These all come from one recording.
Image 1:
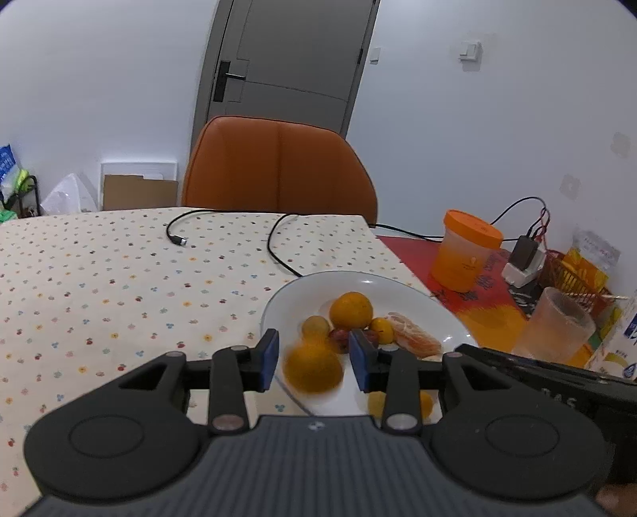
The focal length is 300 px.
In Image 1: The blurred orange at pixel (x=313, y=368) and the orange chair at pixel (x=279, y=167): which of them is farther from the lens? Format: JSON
{"answer": "orange chair"}
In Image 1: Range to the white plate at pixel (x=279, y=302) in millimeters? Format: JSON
{"answer_mm": 256}
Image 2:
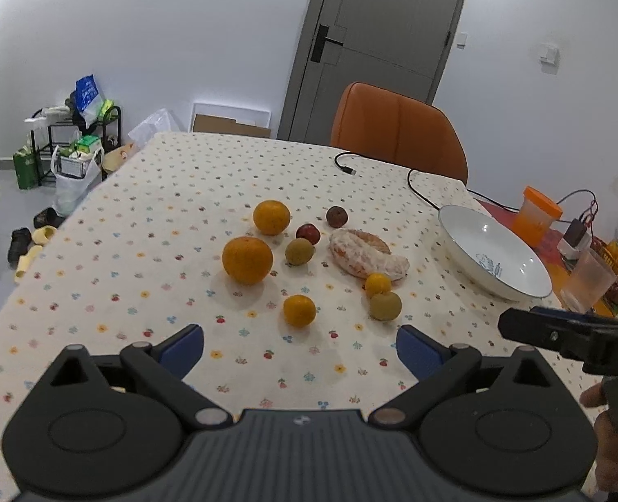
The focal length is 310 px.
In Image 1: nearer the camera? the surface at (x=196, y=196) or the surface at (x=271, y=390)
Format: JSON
{"answer": "surface at (x=271, y=390)"}
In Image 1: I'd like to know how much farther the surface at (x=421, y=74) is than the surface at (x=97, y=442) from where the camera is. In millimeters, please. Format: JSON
{"answer_mm": 1003}
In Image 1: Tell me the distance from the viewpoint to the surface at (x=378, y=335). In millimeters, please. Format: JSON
{"answer_mm": 272}
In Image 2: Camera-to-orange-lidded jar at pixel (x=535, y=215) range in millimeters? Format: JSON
{"answer_mm": 498}
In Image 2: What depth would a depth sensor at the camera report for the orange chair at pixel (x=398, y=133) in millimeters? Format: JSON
{"answer_mm": 778}
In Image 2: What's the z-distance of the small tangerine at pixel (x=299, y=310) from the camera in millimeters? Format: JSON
{"answer_mm": 228}
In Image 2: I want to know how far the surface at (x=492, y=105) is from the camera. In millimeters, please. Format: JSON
{"answer_mm": 1154}
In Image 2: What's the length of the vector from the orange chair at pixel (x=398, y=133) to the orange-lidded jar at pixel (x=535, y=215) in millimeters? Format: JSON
{"answer_mm": 435}
